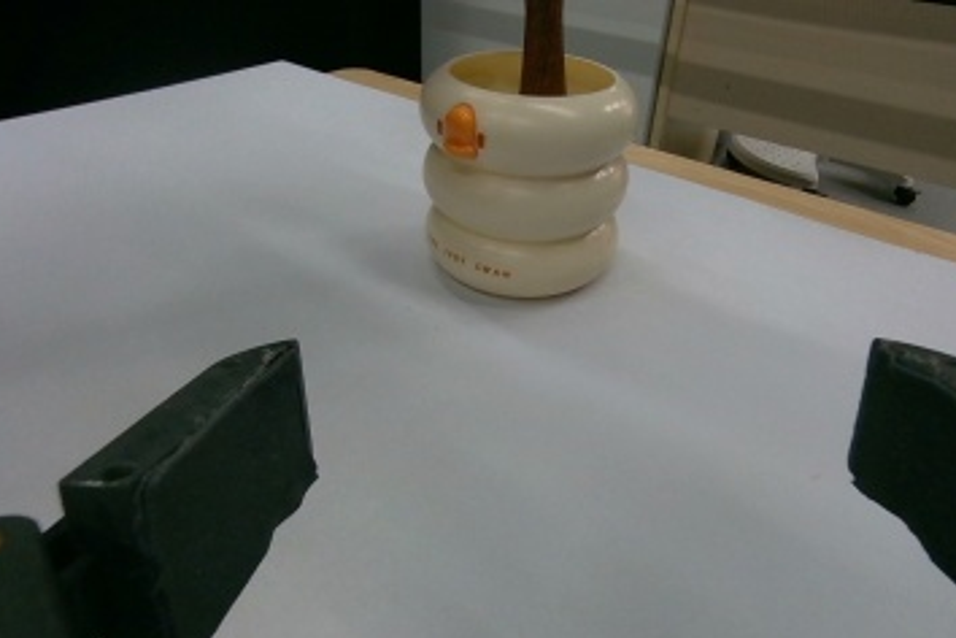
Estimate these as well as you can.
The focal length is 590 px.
Would you mind estimating how wide the cream holder at [522, 168] is in cm? No need to be exact. 10 centimetres.
Where along the depth axis is the brush handle, counting from the camera in cm? No need to be exact. 27 centimetres.
how far between the cream holder at [522, 168] and the brush handle at [544, 47]
Answer in cm. No need to be exact. 7 centimetres.
